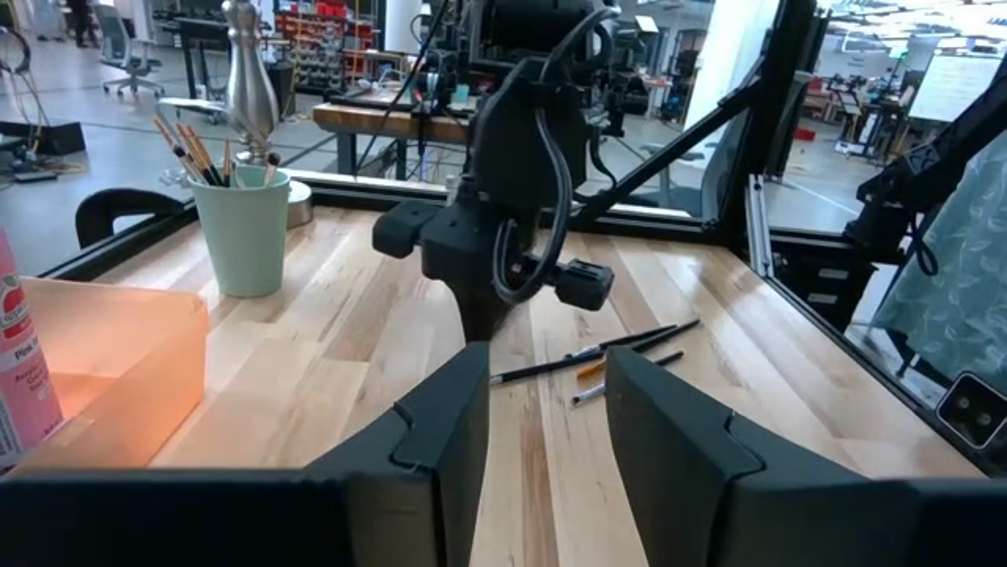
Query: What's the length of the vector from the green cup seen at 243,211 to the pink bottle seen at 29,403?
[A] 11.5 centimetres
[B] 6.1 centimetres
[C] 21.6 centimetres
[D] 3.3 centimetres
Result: [C] 21.6 centimetres
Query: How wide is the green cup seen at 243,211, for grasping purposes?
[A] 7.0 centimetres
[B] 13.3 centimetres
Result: [A] 7.0 centimetres
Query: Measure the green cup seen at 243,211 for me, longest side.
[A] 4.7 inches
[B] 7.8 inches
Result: [A] 4.7 inches
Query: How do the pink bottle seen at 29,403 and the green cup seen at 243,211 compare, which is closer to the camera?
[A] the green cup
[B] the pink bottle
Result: [B] the pink bottle
